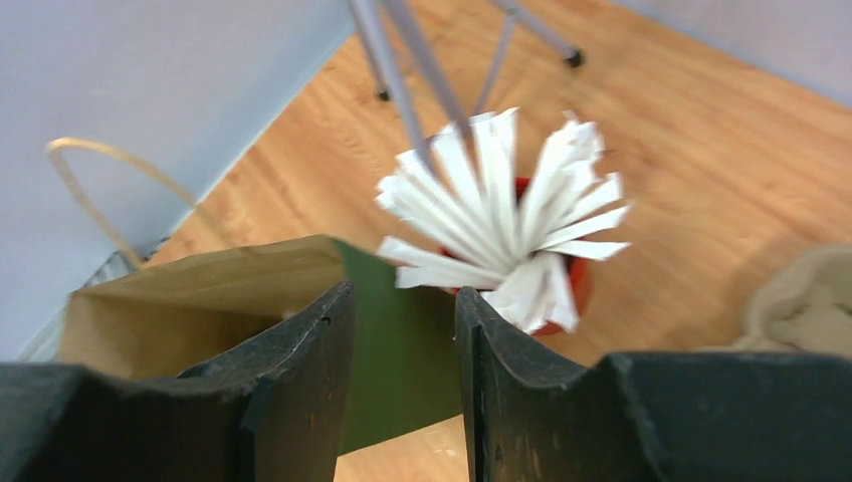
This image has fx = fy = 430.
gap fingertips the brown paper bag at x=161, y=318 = 29.2 centimetres
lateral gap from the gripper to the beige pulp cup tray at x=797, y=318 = right by 30.0 centimetres
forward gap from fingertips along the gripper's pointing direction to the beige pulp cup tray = 8.5 centimetres
